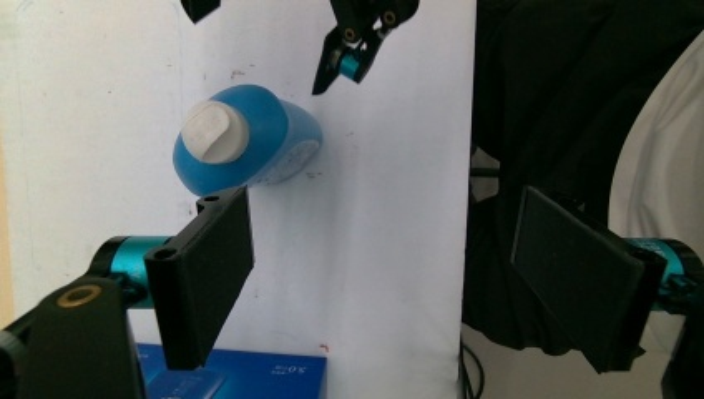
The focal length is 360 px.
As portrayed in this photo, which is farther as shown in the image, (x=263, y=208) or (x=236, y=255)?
(x=263, y=208)

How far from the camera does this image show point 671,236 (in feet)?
1.004

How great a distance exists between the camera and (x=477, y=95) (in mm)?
449

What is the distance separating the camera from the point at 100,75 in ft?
1.245

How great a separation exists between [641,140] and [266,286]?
0.400 m

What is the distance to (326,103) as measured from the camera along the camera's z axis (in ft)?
1.219

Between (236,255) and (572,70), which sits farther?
(572,70)

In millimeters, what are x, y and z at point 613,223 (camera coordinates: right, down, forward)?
(255, 23, 349)

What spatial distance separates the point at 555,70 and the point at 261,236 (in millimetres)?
361

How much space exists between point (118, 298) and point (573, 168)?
1.309 feet

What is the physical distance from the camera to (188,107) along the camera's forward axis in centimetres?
37.8

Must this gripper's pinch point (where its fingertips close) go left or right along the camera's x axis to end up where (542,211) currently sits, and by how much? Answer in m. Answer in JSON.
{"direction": "right", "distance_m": 0.039}

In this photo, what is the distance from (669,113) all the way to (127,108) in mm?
527

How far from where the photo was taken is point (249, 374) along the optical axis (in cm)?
35.9

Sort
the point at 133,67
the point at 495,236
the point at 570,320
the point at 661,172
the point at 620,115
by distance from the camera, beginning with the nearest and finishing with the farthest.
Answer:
1. the point at 570,320
2. the point at 661,172
3. the point at 620,115
4. the point at 133,67
5. the point at 495,236

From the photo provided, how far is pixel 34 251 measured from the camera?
1.316 ft

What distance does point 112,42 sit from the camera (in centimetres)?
37.6

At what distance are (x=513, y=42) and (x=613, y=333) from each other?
412mm

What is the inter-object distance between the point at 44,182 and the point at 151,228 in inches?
5.14

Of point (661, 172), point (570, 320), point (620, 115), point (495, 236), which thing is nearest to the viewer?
point (570, 320)

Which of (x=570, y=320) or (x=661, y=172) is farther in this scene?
(x=661, y=172)

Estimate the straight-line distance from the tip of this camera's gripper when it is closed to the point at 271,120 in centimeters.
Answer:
12.7

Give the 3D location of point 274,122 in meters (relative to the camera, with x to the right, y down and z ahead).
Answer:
(-0.046, -0.046, 0.215)

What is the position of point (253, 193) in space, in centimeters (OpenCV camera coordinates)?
(-10.5, -0.6, 38.4)

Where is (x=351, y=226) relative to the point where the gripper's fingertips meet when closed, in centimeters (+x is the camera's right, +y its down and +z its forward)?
(-1.1, 2.1, 26.9)

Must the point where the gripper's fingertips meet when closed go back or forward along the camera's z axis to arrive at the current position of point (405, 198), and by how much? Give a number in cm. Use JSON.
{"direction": "forward", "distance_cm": 26.4}

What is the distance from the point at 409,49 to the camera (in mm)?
363
